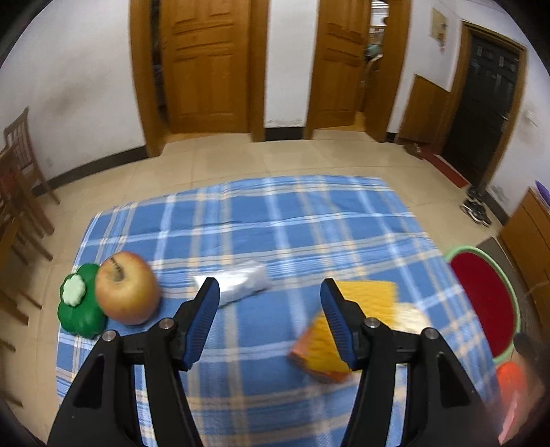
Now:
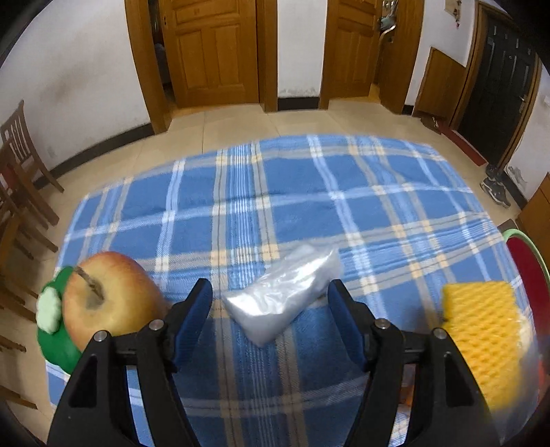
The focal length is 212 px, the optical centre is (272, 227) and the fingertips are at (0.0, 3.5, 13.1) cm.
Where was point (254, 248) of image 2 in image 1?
[216, 256]
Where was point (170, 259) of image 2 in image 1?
[162, 261]
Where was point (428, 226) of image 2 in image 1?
[352, 245]
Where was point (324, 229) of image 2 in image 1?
[265, 246]
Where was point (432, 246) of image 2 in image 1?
[352, 260]
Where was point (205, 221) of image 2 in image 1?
[186, 239]
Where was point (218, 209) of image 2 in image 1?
[196, 231]
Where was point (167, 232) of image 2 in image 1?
[161, 245]
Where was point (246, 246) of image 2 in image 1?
[212, 255]
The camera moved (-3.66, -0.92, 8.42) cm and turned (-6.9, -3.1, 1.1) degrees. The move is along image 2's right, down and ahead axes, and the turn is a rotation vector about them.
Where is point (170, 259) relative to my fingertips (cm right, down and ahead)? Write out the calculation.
In image 1: (162, 261)
Lens distortion: too large to triangulate
Estimated depth ~ 14.8 cm
Right of the camera ~ -7.8 cm
Down from the camera ~ 2.4 cm
Offset = (right, down, depth) - fingertips = (-7.8, 2.4, 14.8) - (0.0, 3.5, 13.1) = (-7.8, -1.1, 1.7) cm
Between the fingers? no
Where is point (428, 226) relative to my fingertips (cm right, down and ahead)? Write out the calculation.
In image 1: (352, 245)
Lens distortion: too large to triangulate
Estimated depth ~ 16.4 cm
Right of the camera ~ 15.1 cm
Down from the camera ~ -0.1 cm
Offset = (right, down, depth) - fingertips = (15.1, -0.1, 16.4) - (0.0, 3.5, 13.1) = (15.1, -3.6, 3.3) cm
Between the fingers? no
